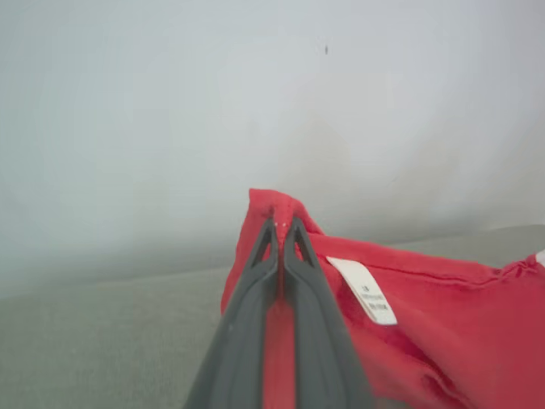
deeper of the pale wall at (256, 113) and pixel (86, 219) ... pixel (86, 219)
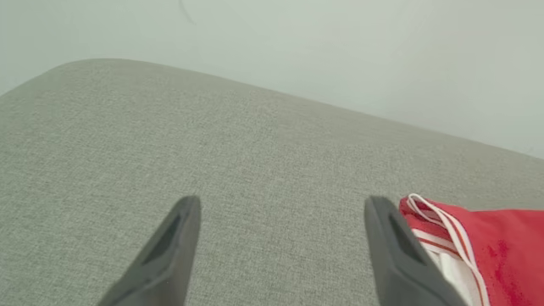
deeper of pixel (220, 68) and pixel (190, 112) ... pixel (220, 68)
